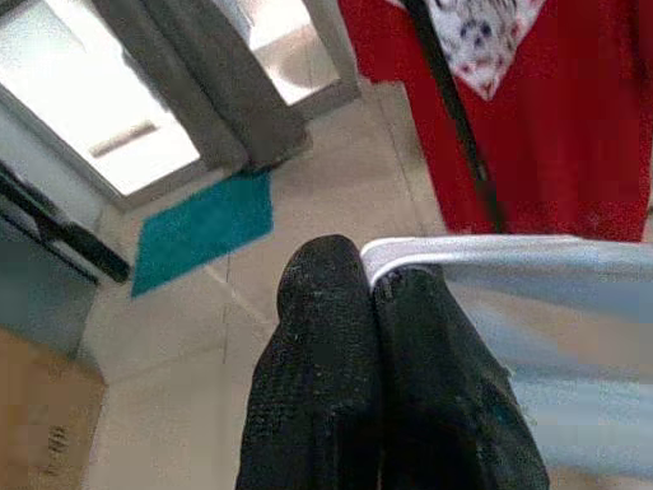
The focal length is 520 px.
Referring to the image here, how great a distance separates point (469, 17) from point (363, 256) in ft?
1.881

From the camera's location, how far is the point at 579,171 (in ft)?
2.190

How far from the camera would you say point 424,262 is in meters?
0.096

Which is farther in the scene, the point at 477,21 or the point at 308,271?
the point at 477,21

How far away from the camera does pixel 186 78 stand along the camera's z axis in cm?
129.6

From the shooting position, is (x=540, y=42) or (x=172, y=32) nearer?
(x=540, y=42)

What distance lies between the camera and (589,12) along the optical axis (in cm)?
48.6

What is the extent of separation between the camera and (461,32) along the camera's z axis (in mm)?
599

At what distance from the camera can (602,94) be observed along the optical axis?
55.3cm

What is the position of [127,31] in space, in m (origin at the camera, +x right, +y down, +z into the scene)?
(-0.481, -0.518, 1.207)

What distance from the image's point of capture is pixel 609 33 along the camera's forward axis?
0.489 m

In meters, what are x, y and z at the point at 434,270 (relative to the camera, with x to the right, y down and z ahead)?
(0.020, 0.005, 0.096)

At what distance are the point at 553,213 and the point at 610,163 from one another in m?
0.123

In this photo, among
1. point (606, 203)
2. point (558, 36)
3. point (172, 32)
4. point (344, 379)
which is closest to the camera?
point (344, 379)

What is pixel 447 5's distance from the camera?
576 mm

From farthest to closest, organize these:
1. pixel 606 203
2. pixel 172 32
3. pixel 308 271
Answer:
pixel 172 32
pixel 606 203
pixel 308 271

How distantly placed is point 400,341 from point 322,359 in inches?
0.45

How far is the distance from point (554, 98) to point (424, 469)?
0.623 m

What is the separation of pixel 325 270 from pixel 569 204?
2.396 ft

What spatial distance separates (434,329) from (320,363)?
16 millimetres

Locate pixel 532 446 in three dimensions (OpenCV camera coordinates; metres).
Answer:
(0.025, 0.025, 0.064)

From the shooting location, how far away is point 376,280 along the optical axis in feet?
0.272

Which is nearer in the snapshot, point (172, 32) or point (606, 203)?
point (606, 203)
